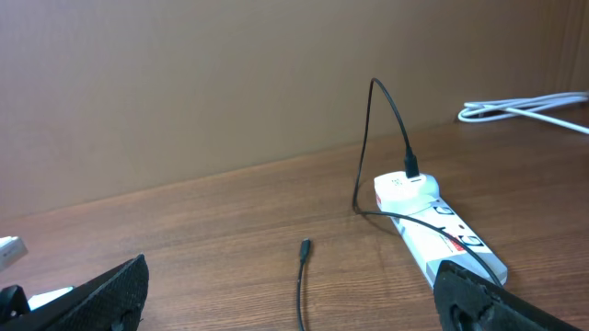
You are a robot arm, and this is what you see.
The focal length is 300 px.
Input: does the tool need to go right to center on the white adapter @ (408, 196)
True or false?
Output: True.
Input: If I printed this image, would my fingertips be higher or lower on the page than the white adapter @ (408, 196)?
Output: Lower.
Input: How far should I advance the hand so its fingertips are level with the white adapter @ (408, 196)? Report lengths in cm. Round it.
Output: 22 centimeters.
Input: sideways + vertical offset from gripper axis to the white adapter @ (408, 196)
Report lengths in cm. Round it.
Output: 13 centimeters to the right, then 10 centimeters down.
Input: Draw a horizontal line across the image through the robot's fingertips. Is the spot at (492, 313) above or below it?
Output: Below.
